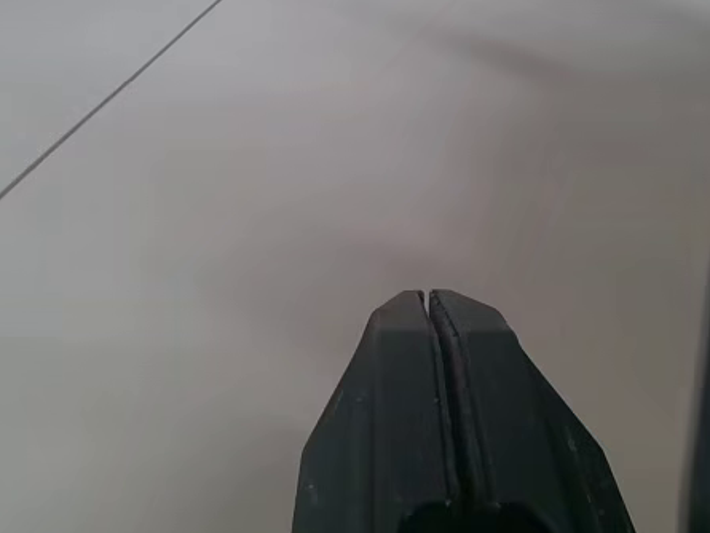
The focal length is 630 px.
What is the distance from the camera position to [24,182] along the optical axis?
0.164m

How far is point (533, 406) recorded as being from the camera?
6.6 centimetres

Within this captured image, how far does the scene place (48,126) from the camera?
17.6 centimetres

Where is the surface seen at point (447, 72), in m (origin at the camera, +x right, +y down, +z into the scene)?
(0.028, -0.059, 0.192)

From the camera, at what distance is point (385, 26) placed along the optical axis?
207 mm

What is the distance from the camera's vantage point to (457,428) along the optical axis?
64 millimetres

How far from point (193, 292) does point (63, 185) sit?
51 millimetres

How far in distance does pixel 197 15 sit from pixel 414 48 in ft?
0.238

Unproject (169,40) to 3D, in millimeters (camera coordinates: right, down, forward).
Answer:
(-58, -71, 199)

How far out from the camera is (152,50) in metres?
0.196

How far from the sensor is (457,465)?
0.201 ft

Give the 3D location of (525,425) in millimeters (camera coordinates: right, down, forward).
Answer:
(17, 16, 64)

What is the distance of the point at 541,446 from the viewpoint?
62 mm

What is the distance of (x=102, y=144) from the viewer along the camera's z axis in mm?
172
